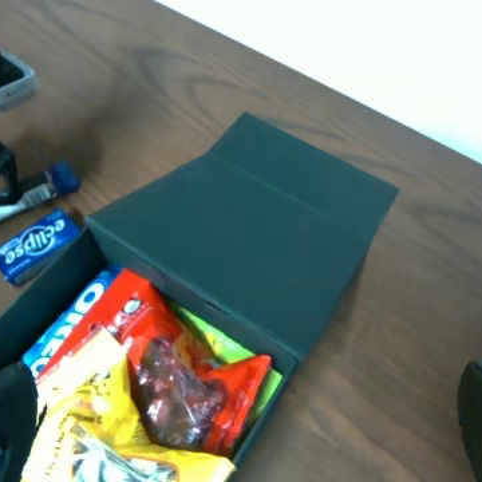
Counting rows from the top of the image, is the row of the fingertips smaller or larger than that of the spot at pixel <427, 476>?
Smaller.
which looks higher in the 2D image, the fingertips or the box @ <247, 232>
The box @ <247, 232>.
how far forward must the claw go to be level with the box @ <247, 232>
About 29.3 centimetres.
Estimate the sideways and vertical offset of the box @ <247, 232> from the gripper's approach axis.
Right by 0.3 centimetres, down by 8.9 centimetres.
